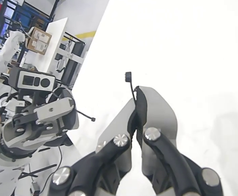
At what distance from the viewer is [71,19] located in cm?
348.8

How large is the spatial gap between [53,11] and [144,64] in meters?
5.739

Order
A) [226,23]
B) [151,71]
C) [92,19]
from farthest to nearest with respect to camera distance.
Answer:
1. [92,19]
2. [151,71]
3. [226,23]

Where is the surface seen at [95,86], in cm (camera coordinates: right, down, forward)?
(-6.9, -3.8, 50.5)

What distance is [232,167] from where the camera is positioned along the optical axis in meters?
0.170

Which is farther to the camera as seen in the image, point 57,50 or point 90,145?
point 57,50

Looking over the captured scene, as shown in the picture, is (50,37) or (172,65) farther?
(50,37)

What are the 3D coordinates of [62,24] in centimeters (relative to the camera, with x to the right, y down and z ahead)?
(-50.2, -68.0, 149.6)

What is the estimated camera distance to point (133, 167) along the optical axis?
292mm

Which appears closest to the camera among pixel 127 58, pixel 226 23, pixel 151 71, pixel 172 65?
pixel 226 23

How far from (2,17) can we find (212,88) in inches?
107.89

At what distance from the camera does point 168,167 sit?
0.067 meters

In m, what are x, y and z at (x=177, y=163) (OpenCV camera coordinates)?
(0.027, 0.030, 0.066)

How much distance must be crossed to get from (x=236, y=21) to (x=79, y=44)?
257.3 centimetres

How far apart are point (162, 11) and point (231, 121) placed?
0.967 feet

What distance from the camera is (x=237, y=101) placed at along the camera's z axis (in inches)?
7.31

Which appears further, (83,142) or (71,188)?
(83,142)

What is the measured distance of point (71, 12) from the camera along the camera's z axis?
357.4 centimetres

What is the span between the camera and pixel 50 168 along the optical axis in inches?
94.63

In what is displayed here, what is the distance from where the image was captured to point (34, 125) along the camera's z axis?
0.234m

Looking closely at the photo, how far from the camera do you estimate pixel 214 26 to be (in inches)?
9.45

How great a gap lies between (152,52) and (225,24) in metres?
0.150

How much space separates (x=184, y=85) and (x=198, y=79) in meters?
0.026
